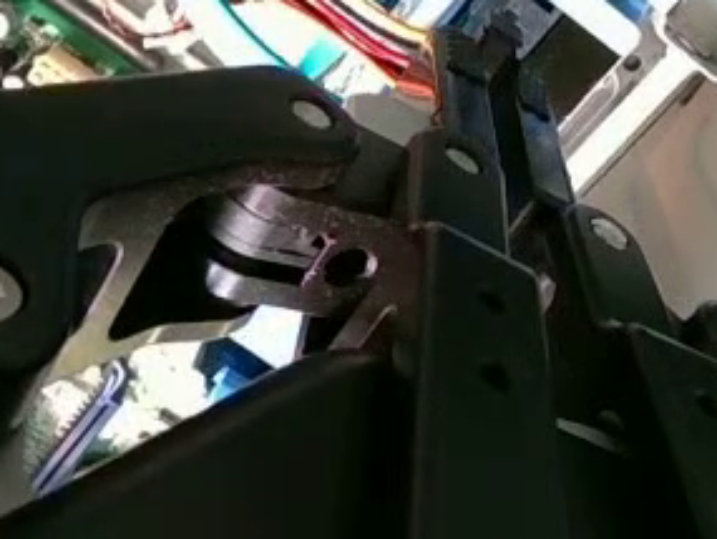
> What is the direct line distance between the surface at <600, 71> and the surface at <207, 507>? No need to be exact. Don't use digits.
one hundred twenty-five millimetres
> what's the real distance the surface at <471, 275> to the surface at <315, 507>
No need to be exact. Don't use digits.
thirty-one millimetres
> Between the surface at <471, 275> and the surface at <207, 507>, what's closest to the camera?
the surface at <207, 507>
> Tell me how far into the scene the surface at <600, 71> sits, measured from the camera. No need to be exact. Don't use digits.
one hundred seventy-two millimetres
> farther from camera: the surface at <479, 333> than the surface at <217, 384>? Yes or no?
no
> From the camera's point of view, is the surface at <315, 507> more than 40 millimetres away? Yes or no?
yes
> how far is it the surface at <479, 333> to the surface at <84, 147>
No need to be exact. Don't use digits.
thirty-nine millimetres
